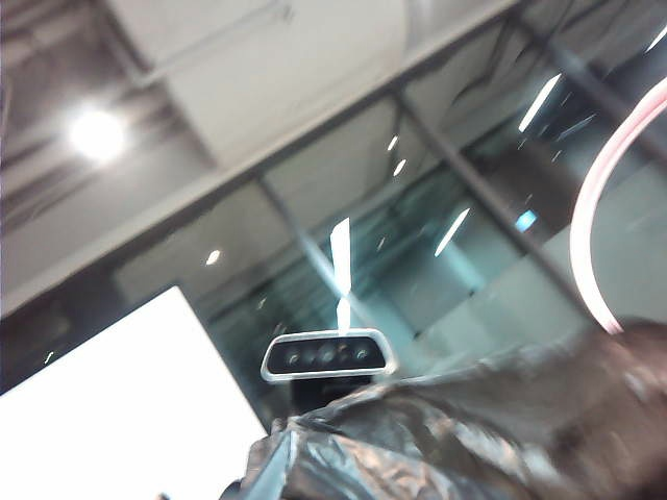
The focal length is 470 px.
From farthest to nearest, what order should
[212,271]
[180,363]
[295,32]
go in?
[212,271] > [295,32] > [180,363]

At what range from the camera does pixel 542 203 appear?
3040 millimetres

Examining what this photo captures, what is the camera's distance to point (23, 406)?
37.89 inches

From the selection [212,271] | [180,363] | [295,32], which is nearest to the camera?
[180,363]

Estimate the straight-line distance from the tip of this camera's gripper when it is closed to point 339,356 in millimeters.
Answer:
170

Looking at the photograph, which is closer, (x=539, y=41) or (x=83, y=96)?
(x=83, y=96)

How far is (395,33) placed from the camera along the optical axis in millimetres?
2721

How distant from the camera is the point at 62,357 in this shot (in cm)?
100.0

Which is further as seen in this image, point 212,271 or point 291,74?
point 212,271

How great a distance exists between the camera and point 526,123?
11.014 feet

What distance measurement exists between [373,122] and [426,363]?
160.0cm

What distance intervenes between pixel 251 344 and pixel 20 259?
1611mm

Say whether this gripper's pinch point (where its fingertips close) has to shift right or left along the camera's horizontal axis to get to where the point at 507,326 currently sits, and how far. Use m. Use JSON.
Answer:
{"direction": "right", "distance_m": 0.963}

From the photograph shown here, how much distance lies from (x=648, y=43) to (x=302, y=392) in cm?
413.0

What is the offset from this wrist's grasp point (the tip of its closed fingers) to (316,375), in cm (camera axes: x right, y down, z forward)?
(-0.4, 3.3, 16.5)

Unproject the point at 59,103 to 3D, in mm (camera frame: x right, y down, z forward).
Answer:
(-1448, -751, 2465)

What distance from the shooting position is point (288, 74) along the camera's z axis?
2.475 metres

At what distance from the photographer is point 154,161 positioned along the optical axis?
2878 mm

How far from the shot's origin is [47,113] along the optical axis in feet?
8.122

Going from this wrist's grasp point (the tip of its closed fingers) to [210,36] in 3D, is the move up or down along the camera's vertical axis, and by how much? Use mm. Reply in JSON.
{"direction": "up", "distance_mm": 967}

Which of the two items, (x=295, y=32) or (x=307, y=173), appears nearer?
(x=295, y=32)

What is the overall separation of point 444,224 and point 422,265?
1.106 feet

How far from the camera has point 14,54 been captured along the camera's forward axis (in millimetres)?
2162

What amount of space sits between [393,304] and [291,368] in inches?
115.89

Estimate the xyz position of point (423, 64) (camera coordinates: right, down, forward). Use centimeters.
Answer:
(54.4, -119.5, 308.1)

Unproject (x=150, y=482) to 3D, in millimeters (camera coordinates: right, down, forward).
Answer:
(-354, 439, 892)

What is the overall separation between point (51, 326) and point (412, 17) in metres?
2.758
